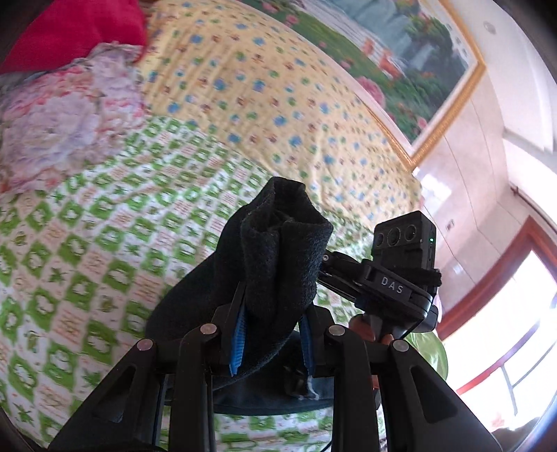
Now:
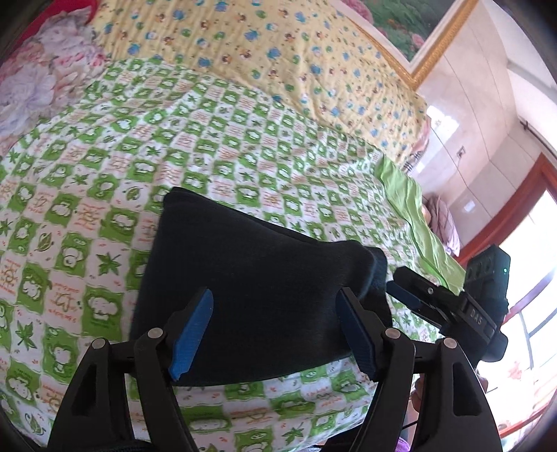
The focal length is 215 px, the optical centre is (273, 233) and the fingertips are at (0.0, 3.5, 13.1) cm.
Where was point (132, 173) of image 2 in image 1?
[177, 253]
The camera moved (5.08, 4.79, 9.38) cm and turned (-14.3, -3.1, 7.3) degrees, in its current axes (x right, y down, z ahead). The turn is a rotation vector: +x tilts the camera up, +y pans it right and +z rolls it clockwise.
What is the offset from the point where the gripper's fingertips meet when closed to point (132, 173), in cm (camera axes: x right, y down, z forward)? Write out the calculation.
Same point in image 1: (177, 253)
Lens distortion: too large to triangulate
Depth by eye ≈ 22.8 cm
Right of the camera ≈ -18.5 cm
Down from the camera ≈ -7.8 cm
Offset = (right, down, depth) − fingertips = (-18.5, -7.8, 22.8) − (0.0, 3.5, 13.1) = (-18.5, -11.3, 9.7) cm
Between the fingers? no
